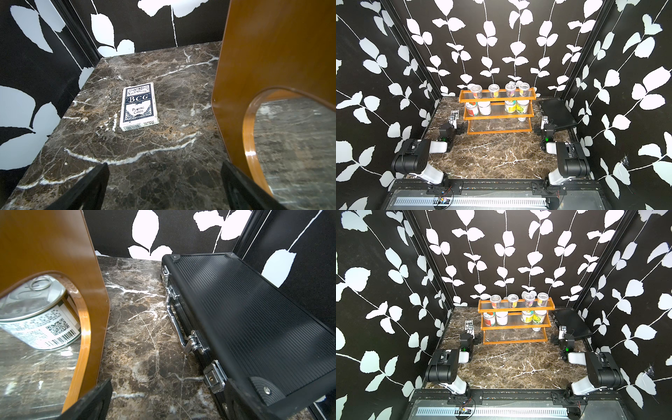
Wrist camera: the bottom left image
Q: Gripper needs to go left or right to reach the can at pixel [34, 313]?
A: left
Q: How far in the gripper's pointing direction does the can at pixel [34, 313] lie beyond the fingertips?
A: 0.041 m
